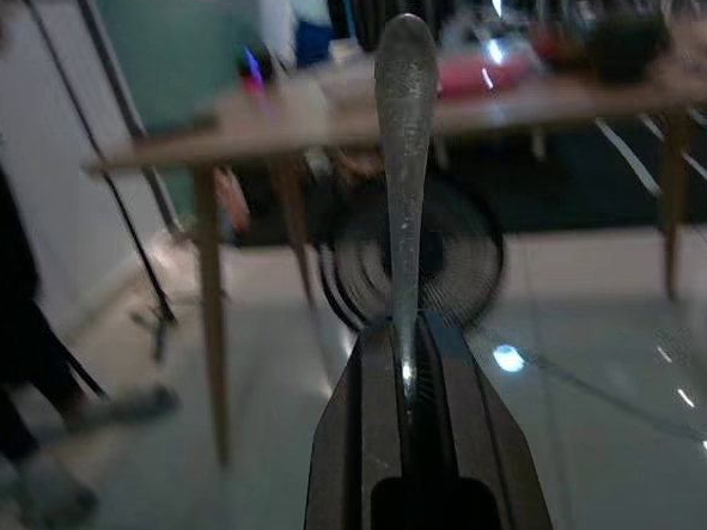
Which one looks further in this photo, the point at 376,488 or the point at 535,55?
the point at 535,55

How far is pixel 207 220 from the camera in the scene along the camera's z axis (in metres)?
0.862

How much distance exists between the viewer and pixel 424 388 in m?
0.082

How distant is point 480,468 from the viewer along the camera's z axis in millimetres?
69

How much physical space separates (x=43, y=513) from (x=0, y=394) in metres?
0.255

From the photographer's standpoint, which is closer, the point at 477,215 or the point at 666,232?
the point at 477,215

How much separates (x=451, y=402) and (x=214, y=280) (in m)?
0.871

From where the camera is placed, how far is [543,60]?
0.760 metres

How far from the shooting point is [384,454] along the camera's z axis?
6.7 centimetres

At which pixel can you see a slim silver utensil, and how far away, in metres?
[404, 151], 0.106 metres

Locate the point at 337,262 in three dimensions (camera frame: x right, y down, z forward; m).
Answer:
(-0.028, -0.005, 0.865)

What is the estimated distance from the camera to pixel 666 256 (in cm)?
124.6

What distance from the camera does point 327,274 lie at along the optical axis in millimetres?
859

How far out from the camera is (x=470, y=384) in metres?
0.082

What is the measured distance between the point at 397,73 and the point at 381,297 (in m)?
0.757

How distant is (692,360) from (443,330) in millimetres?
1261

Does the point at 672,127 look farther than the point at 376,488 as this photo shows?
Yes

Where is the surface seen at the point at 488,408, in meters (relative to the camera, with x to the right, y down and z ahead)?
(0.021, 0.023, 0.078)
